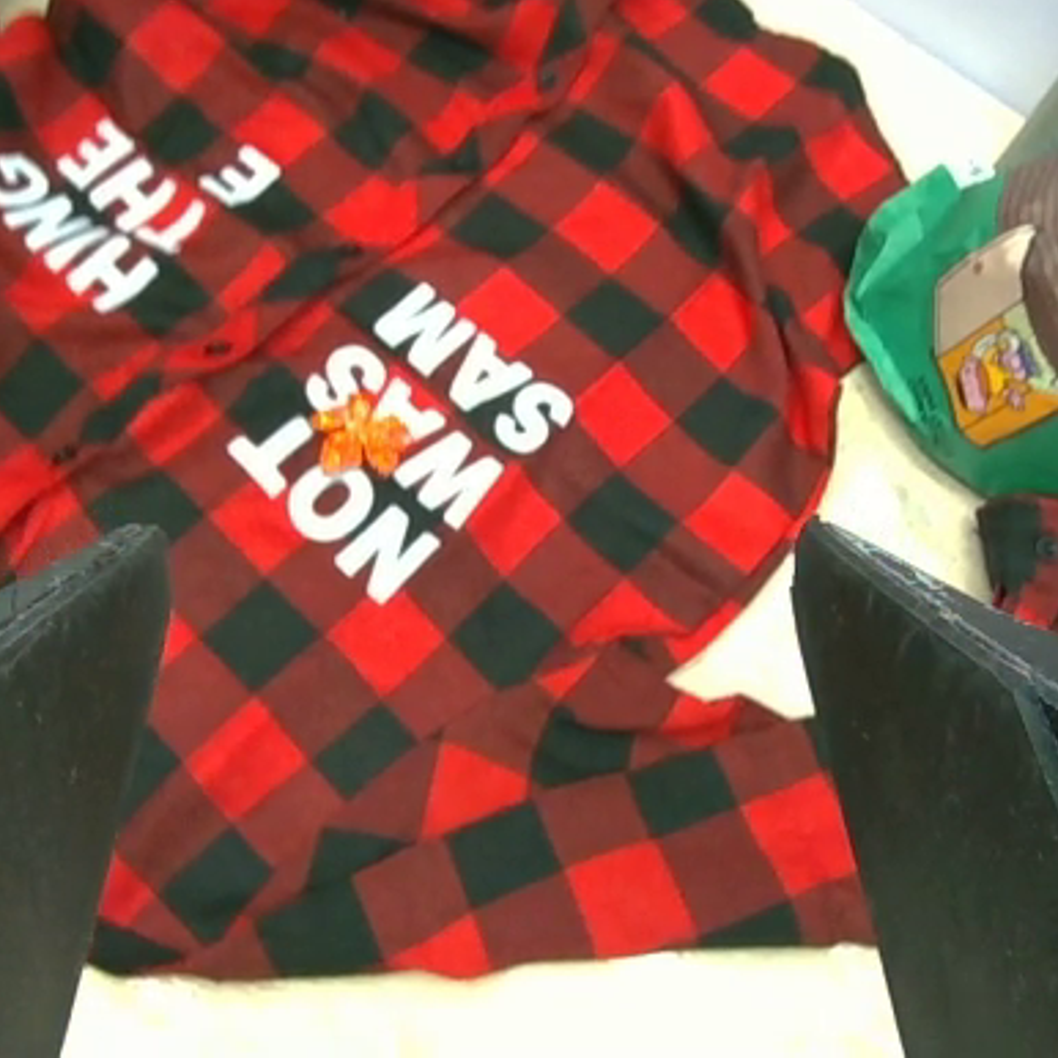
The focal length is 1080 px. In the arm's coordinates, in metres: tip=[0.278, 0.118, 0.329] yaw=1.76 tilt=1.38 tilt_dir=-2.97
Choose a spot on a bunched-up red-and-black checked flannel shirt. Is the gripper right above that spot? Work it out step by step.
Bunched-up red-and-black checked flannel shirt: at (37, 283)
Spot straight below the gripper: (435, 846)
Offset right in the image ≈ -0.198 m
Offset up in the image ≈ 0.251 m
Image right, in the arm's axes = (cos(yaw), sin(yaw)) = (cos(1.76), sin(1.76)) = (-0.188, 0.982)
Image up, in the arm's axes = (-sin(yaw), cos(yaw)) = (-0.982, -0.188)
Move = offset right × image right + offset up × image up = -0.198 × (-0.188, 0.982) + 0.251 × (-0.982, -0.188) = (-0.209, -0.242) m
New position = tip + move = (0.278, 0.118) + (-0.209, -0.242) = (0.069, -0.124) m
Distance to move = √((-0.209)² + (-0.242)²) = 0.320 m
Lined up (within 0.02 m)? 0.320 ≥ 0.02, so no
